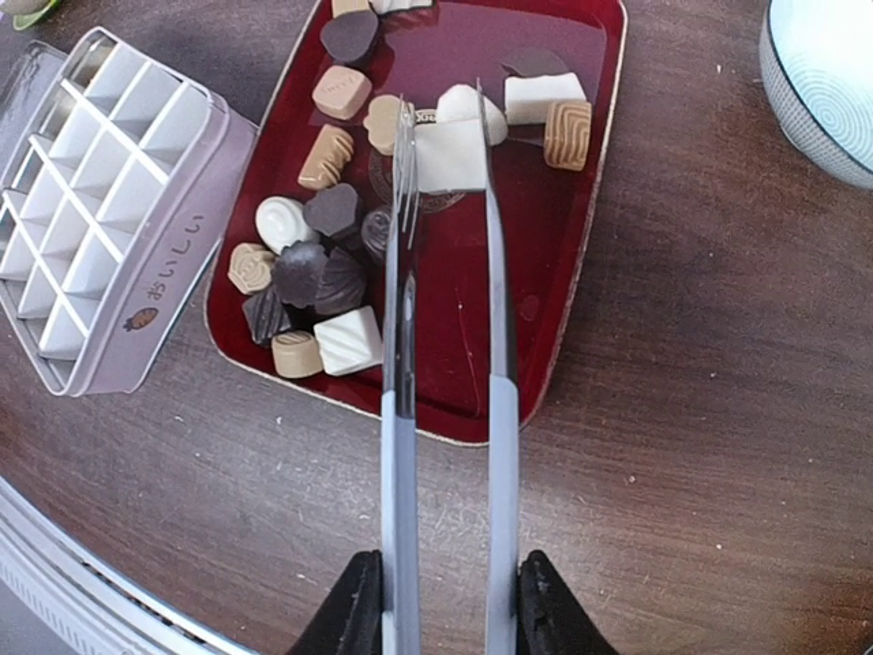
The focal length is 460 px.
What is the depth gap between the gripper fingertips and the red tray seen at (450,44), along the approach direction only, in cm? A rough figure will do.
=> 20 centimeters.
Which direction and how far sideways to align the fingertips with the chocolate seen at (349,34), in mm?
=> Left: 50 millimeters.
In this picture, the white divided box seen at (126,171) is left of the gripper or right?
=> Left.
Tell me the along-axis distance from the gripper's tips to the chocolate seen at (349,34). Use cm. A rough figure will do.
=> 19 centimeters.
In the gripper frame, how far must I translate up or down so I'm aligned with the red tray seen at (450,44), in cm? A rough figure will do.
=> Up: 14 centimeters.
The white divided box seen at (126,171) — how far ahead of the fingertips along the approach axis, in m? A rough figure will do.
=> 0.14 meters.
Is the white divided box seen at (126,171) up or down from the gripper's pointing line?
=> Up.
